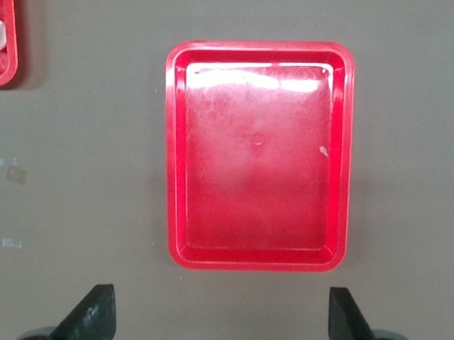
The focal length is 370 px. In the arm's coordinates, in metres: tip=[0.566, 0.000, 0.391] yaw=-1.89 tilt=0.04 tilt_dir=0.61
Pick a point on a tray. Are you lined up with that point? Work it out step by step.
Tray: pixel (259, 111)
Going straight down, the gripper lands at: (249, 178)
Offset right in the image ≈ 0.016 m
Offset up in the image ≈ 0.101 m
Image right, in the arm's axes = (cos(yaw), sin(yaw)) = (cos(-1.89), sin(-1.89)) = (-0.314, -0.949)
Image up, in the arm's axes = (-sin(yaw), cos(yaw)) = (0.949, -0.314)
Move = offset right × image right + offset up × image up = 0.016 × (-0.314, -0.949) + 0.101 × (0.949, -0.314) = (0.091, -0.047) m
Goal = tip + move = (0.566, 0.000) + (0.091, -0.047) = (0.657, -0.047) m
Distance to move = √(0.091² + (-0.047)²) = 0.102 m
Lined up (within 0.02 m)? 0.102 ≥ 0.02, so no
